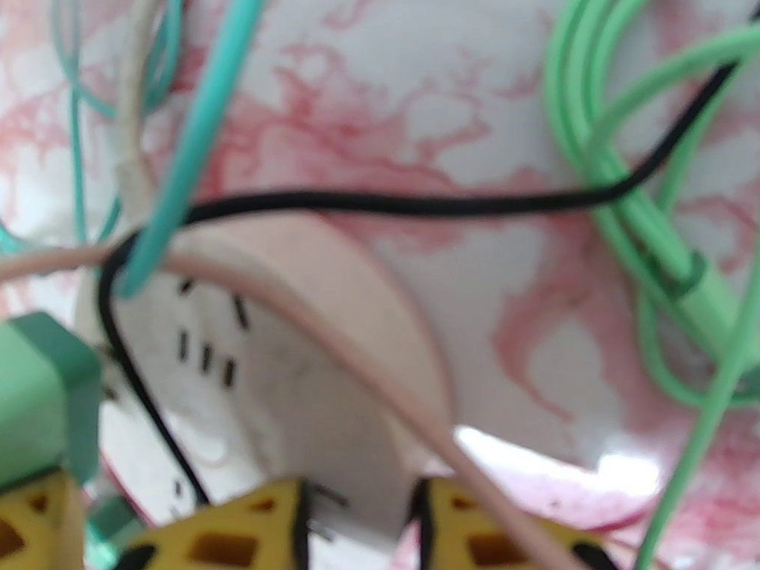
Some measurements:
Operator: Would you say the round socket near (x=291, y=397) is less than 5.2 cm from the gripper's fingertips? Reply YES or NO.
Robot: YES
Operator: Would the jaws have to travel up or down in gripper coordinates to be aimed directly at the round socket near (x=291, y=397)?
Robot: up
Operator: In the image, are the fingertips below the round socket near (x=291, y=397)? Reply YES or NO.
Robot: YES
